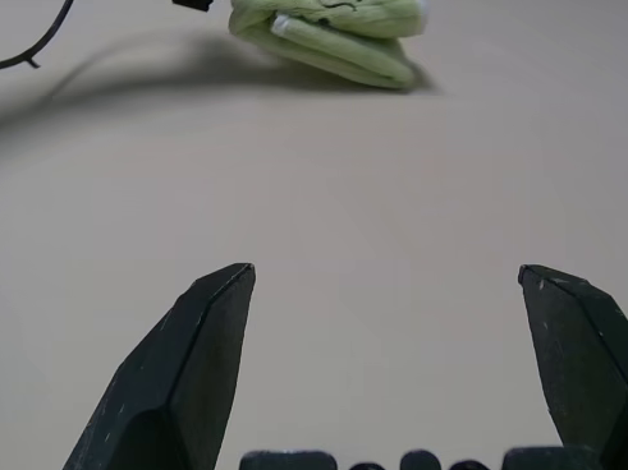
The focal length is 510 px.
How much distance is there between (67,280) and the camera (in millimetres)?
261

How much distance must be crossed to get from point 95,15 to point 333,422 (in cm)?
51.7

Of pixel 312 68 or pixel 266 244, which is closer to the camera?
pixel 266 244

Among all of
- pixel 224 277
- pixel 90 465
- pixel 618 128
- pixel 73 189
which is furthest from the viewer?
pixel 618 128

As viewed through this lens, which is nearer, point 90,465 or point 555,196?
point 90,465

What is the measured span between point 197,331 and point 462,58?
1.744 ft

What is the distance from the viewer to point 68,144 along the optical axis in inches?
14.10

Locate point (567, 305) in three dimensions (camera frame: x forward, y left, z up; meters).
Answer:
(0.098, -0.051, -0.014)

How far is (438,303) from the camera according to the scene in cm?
26.9

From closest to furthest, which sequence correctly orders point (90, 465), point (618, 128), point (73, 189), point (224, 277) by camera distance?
1. point (90, 465)
2. point (224, 277)
3. point (73, 189)
4. point (618, 128)

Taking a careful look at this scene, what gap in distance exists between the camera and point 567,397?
0.094 meters

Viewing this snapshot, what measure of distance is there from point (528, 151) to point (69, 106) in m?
0.366

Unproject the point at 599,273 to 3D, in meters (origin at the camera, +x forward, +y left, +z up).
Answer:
(0.297, -0.173, -0.024)

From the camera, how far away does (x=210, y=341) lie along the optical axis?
9.7 cm

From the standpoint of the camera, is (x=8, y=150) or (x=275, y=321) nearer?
(x=275, y=321)

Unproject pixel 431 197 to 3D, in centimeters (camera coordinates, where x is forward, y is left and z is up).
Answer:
(34.1, -8.1, 2.6)

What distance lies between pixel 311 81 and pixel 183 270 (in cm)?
25.8

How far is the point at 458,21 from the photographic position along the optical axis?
2.111ft

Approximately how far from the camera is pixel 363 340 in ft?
0.811

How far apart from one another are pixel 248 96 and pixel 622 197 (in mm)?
304

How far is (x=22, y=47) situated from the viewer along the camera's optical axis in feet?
1.540

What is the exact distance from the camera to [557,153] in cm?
40.1

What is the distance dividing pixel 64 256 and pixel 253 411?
14.0 centimetres
